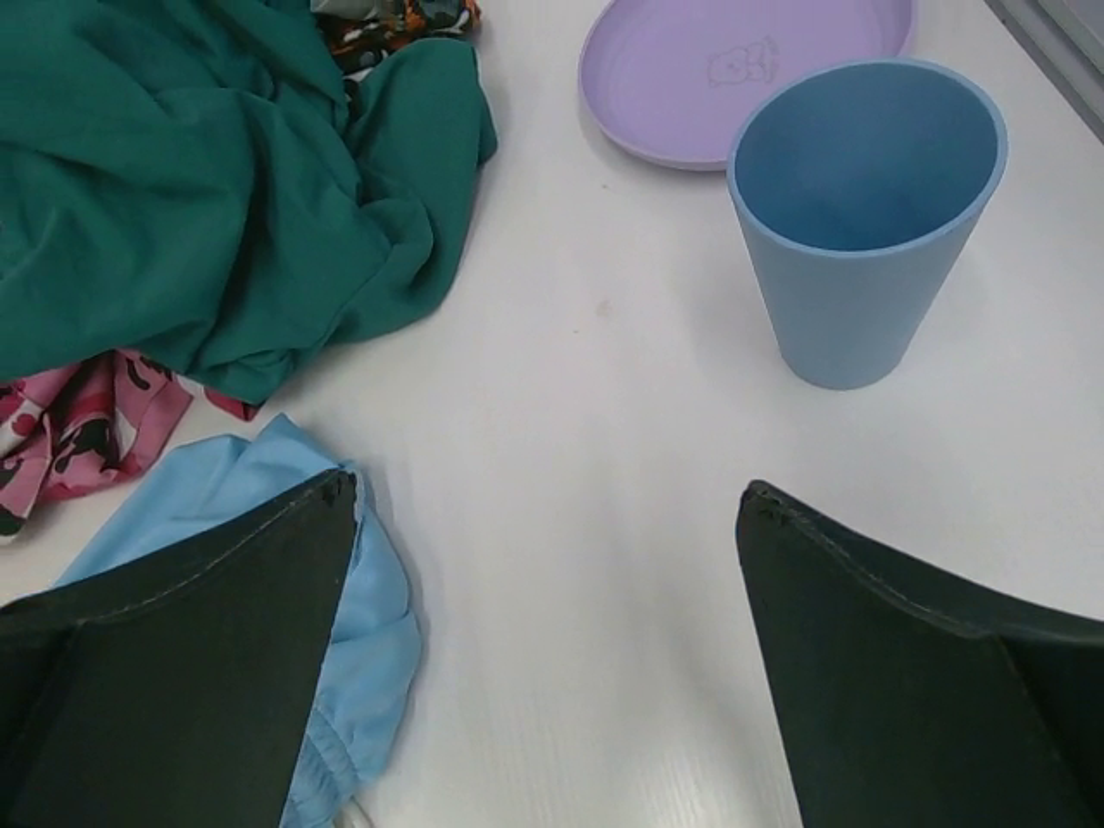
If this photo were rotated a quarter turn anticlockwise, which part would the teal cloth near (219, 216) end up in, top or bottom?
A. top B. bottom
B
Ignoring the half of the frame that the part of the teal cloth near (219, 216) is in, which half remains to look at, right or left?
A. left B. right
B
